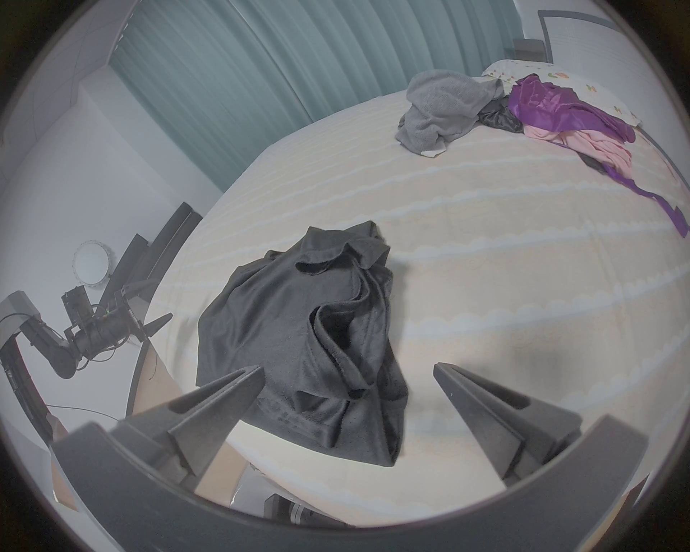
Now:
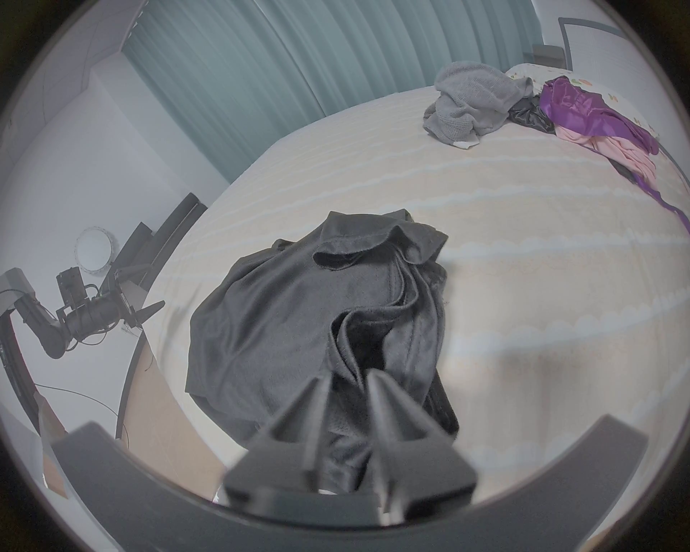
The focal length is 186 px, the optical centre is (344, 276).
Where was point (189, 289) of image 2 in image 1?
[192, 297]
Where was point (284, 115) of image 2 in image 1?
[271, 122]
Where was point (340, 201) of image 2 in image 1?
[321, 212]
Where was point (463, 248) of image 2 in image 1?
[417, 251]
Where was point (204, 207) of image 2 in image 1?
[198, 216]
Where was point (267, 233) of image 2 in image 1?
[260, 243]
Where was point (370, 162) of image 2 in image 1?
[348, 175]
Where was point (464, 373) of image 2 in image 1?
[413, 350]
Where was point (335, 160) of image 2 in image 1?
[319, 172]
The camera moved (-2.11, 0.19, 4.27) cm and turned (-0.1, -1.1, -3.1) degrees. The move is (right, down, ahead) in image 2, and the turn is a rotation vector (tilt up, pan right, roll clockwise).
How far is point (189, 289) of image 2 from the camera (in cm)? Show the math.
Match in image 1: (192, 297)
Lens distortion: too large to triangulate
Depth ≈ 35.9 cm
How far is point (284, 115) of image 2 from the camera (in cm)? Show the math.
Match in image 1: (271, 122)
Lens distortion: too large to triangulate
Depth ≈ 122.6 cm
